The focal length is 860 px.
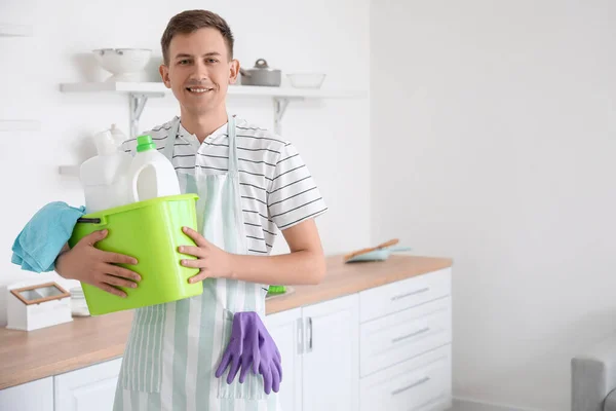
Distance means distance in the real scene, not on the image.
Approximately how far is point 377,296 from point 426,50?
1446 millimetres

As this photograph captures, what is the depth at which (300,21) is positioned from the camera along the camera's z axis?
12.7 feet

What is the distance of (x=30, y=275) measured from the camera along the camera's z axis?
270 cm

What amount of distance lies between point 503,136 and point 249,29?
129 centimetres

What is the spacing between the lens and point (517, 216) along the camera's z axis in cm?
397

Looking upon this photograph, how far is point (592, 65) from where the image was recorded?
3752 mm

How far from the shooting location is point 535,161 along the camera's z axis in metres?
3.91

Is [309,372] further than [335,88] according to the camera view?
No

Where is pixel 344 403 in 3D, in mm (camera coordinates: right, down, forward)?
(136, 740, 3207)

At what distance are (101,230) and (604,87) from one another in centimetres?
284

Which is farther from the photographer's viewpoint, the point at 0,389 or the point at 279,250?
the point at 279,250

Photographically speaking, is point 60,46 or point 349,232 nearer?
point 60,46

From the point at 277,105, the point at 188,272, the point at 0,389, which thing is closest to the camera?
the point at 188,272

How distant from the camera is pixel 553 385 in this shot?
3932mm

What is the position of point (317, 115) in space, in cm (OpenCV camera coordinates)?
(5, -42, 399)

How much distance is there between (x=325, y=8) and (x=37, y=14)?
167cm

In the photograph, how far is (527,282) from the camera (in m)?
3.97

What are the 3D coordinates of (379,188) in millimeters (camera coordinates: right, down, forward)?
(368, -87, 4414)

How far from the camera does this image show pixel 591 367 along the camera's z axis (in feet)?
10.1

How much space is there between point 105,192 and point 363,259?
2.40 meters

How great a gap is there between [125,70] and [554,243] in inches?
83.7

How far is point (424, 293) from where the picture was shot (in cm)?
367

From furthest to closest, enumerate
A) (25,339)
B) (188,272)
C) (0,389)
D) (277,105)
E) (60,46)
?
(277,105) > (60,46) > (25,339) > (0,389) > (188,272)
